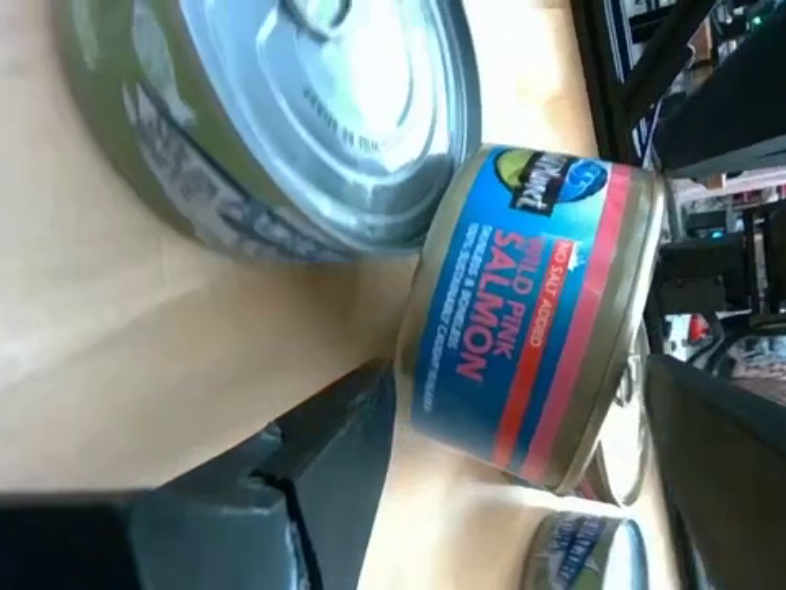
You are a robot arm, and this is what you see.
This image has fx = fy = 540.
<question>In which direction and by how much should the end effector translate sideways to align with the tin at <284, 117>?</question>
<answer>left: 40 mm</answer>
